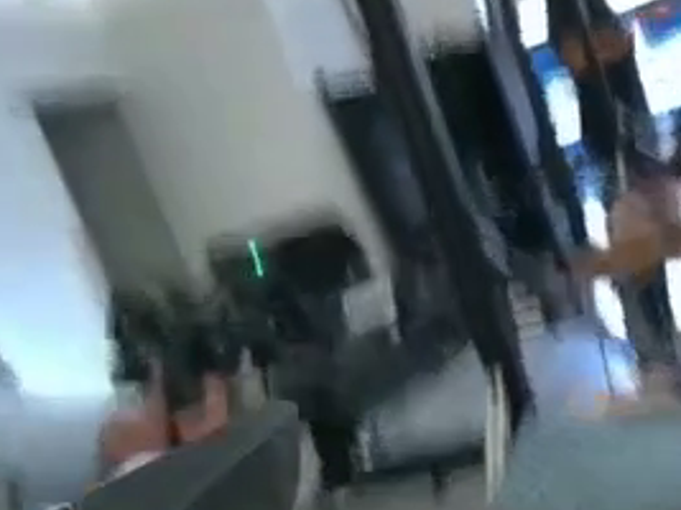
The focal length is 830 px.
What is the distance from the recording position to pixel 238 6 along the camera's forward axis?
14.552 ft

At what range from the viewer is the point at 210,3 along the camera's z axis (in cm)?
448.5

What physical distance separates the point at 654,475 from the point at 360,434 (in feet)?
1.392

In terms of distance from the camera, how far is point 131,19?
15.253 ft

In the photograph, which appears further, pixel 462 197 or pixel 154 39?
pixel 154 39

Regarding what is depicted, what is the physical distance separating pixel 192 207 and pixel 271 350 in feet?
12.397

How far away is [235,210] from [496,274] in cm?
386.0

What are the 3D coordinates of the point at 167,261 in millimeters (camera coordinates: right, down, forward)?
(-887, 42, 4699)

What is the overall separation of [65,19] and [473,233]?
4.193 m

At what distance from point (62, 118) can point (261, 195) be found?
3.283 ft

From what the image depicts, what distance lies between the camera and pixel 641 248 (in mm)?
1921

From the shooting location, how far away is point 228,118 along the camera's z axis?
179.84 inches

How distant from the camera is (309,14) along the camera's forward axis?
4.600 m

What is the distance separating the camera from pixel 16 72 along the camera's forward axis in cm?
425.1

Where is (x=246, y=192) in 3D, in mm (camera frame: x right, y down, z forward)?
(-469, -322, 4600)

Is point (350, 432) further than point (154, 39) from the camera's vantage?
No

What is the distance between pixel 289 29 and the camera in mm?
4438

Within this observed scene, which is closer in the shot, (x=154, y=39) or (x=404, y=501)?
(x=404, y=501)

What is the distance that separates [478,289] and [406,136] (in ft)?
0.556

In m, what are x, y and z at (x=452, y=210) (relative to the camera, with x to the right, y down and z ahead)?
(0.114, -0.045, 0.839)

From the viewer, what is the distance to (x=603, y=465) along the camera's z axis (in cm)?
68.6
